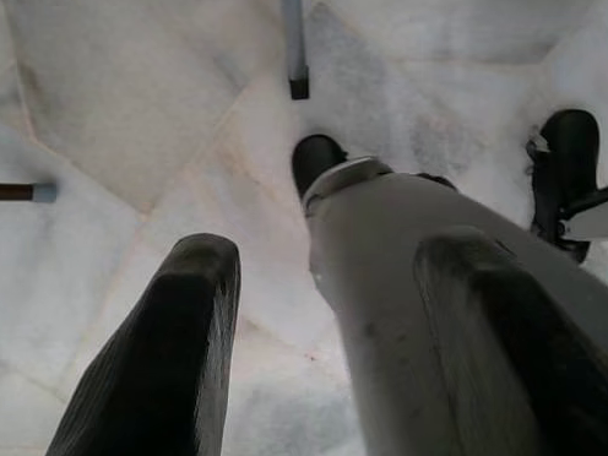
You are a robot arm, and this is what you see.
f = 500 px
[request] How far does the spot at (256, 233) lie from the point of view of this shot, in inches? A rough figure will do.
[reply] 25 in
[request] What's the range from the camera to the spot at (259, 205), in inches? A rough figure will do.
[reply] 24 in
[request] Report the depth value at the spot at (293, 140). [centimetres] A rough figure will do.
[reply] 61 cm
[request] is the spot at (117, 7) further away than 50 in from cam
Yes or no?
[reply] no
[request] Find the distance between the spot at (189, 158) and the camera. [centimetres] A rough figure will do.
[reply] 61 cm
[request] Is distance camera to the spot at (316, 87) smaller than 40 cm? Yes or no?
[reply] no
